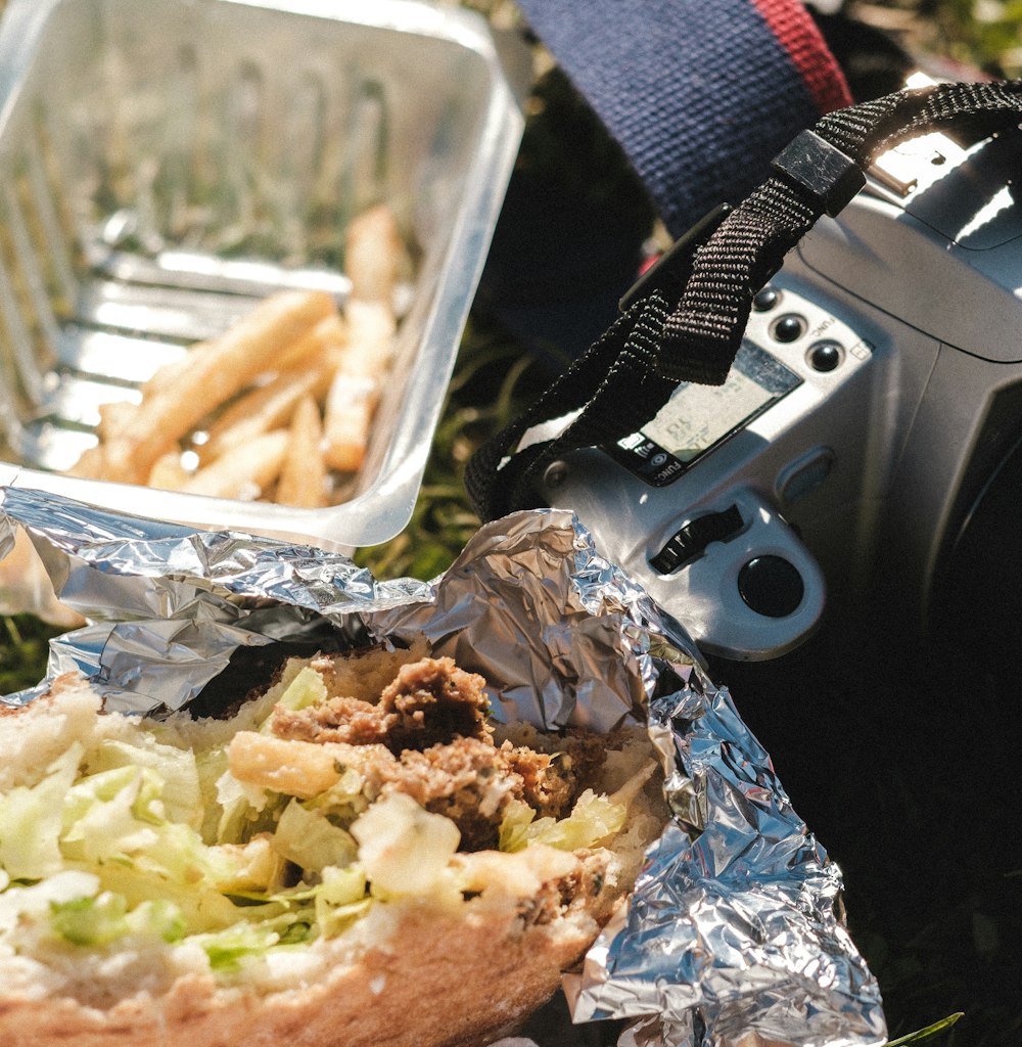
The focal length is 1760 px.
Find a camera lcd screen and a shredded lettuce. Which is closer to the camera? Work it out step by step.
Camera lcd screen: pixel (705, 417), depth ~ 35.9 cm
Shredded lettuce: pixel (562, 829), depth ~ 32.0 cm
Depths: 32.0 < 35.9
Closer to the camera: shredded lettuce
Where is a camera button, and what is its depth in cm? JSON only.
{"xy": [771, 586], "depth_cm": 34.0}
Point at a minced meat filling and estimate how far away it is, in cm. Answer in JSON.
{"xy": [447, 748], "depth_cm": 30.8}
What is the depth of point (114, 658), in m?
0.353
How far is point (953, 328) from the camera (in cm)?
34.9
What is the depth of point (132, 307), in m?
0.497
